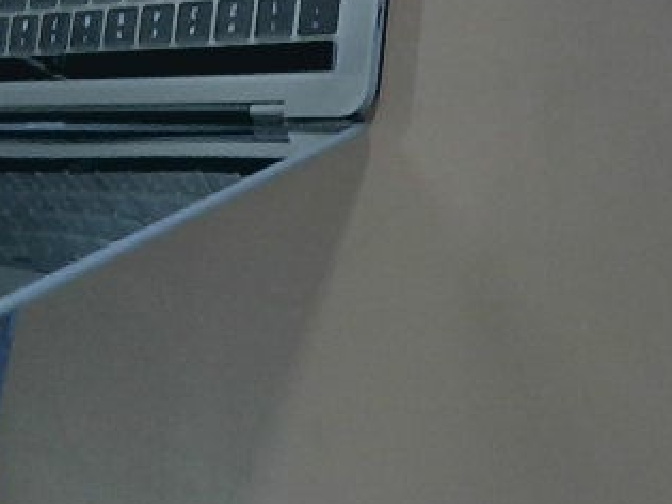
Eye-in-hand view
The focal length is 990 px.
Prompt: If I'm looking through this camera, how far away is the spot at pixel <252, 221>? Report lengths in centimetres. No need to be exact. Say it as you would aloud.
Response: thirty-five centimetres

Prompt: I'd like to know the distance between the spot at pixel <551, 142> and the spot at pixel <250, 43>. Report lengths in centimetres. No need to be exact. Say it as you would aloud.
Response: twelve centimetres

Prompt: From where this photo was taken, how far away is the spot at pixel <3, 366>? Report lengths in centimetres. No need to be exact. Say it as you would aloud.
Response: forty-two centimetres

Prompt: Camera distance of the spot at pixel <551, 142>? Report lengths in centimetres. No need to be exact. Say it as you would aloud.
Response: twenty-nine centimetres

